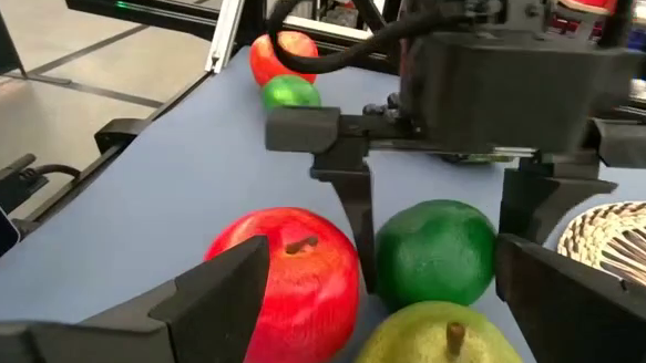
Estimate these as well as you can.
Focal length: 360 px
Suppose you drive the end effector forward by 0.04 m. Would you still come up short of the red apple @ (304, 329)? Answer: No.
Along the hand's own axes, what displacement gets it to the pear @ (437, 344)? Give it in m. A rough figure will do. Answer: 0.02 m to the right, then 0.04 m down, then 0.00 m back.
what in-plane offset gets the end effector aligned with the red apple @ (304, 329) in the wrist cam view
Give it in m. A rough figure will do. Answer: 0.03 m to the left, then 0.05 m down.
